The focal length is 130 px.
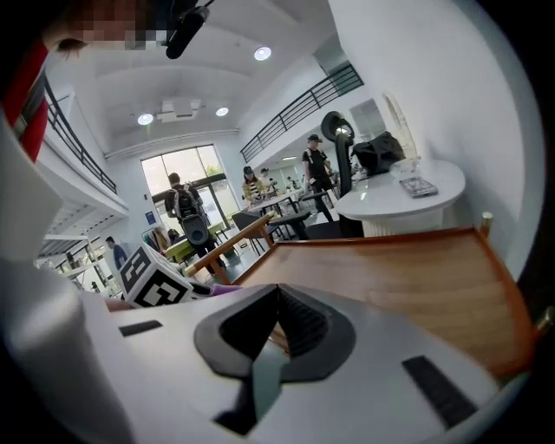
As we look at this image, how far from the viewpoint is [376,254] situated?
0.792 ft

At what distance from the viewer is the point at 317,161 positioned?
218.0 centimetres

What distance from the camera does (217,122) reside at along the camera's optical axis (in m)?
4.24

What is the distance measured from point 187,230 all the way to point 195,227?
0.13m

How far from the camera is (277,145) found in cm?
424.1

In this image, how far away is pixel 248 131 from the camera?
15.446ft

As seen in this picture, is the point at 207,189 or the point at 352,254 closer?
the point at 352,254

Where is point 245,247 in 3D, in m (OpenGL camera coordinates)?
(-0.768, -0.595, -2.880)

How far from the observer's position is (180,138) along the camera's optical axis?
3.64 metres

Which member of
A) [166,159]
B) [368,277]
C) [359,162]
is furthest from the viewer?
[166,159]

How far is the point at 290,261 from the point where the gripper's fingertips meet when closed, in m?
0.28

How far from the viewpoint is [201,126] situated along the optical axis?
3908 mm

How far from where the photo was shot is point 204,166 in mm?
4626

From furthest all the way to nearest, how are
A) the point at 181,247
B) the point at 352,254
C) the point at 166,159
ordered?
the point at 166,159
the point at 181,247
the point at 352,254

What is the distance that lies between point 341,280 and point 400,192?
288mm

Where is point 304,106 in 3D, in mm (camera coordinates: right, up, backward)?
(731, 3377, -3088)

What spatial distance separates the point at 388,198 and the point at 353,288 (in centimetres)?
25.4

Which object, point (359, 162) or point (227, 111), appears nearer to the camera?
point (359, 162)

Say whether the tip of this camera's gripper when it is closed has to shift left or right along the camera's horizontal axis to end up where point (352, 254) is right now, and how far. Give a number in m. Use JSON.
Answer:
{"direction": "right", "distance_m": 0.178}

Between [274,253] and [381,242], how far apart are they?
336 mm

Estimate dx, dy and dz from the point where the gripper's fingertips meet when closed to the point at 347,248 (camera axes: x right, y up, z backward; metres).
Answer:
(0.178, -0.016, -0.202)

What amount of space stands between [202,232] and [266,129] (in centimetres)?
428.3

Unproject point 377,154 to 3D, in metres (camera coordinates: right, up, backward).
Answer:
(0.535, 0.365, -0.576)

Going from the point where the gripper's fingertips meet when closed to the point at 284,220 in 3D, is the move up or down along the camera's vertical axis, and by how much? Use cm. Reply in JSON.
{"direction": "up", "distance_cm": 5.6}

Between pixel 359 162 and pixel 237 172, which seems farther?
pixel 237 172

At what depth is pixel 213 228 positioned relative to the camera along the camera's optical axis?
7.749 ft

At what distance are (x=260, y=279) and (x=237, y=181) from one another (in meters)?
5.59
